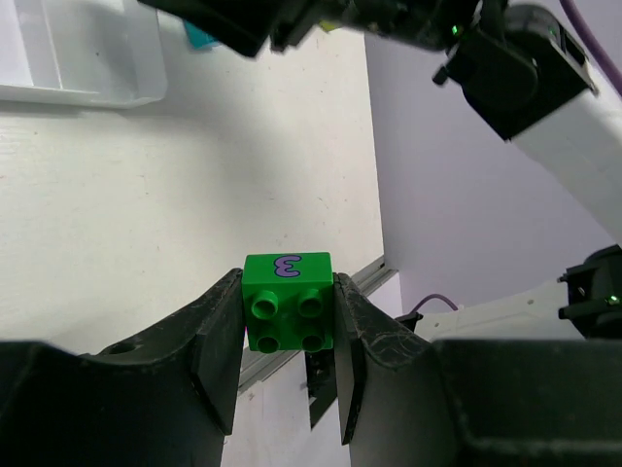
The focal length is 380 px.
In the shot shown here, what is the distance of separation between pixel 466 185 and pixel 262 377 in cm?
52.7

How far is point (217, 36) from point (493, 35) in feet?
0.568

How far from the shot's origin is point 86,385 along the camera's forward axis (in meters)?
0.045

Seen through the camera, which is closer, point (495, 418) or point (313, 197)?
point (495, 418)

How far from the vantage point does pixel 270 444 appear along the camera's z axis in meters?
0.457

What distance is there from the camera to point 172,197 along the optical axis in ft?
1.125

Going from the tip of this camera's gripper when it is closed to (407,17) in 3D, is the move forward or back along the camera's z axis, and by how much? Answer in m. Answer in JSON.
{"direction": "forward", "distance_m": 0.092}

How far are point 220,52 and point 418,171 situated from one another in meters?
0.493

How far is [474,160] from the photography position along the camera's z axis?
71.0cm

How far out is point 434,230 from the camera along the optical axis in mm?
776

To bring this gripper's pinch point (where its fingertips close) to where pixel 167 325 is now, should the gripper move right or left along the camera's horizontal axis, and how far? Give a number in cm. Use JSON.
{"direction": "left", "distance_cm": 2.7}

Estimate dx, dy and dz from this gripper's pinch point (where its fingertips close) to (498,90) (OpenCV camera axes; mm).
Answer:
(128, -109, 88)

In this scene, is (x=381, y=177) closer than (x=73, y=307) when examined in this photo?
No

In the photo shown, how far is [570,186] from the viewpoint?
0.914 feet

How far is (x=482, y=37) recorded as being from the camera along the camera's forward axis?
22.3 cm

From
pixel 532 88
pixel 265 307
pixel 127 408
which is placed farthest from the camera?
pixel 532 88

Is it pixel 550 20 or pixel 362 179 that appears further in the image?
pixel 362 179

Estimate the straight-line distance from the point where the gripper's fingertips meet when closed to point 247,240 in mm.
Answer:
286

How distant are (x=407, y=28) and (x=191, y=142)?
213mm

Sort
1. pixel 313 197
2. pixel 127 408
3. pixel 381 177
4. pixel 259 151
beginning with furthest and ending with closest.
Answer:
pixel 381 177 → pixel 313 197 → pixel 259 151 → pixel 127 408

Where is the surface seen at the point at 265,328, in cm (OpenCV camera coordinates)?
(-1.4, 3.3, 13.8)

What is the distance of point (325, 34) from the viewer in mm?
581

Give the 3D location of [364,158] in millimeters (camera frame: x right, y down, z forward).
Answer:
(113, -146, 707)

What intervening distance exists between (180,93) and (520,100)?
278 millimetres

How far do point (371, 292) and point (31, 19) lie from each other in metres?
0.609

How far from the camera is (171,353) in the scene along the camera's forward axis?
0.230 feet

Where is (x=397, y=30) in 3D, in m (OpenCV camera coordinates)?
(0.062, -0.136, 0.250)
